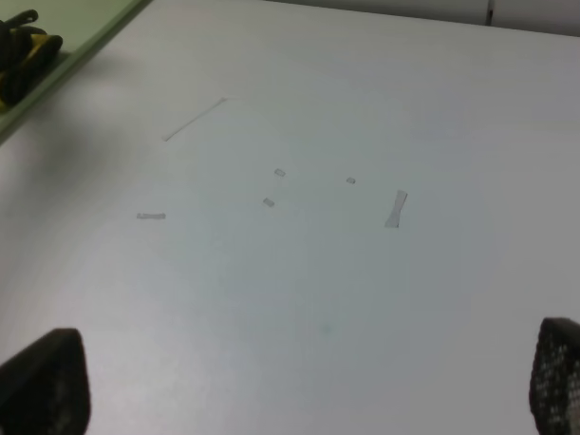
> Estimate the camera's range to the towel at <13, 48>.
around 61.1cm
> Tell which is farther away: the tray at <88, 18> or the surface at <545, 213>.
the tray at <88, 18>
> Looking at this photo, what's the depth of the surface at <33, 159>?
around 56.2cm
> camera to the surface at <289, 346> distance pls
around 40.1cm
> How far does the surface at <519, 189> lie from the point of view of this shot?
around 47.2cm
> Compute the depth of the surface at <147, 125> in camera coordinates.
around 57.7cm
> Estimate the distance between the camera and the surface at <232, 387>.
around 38.6cm
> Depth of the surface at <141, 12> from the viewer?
around 72.3cm
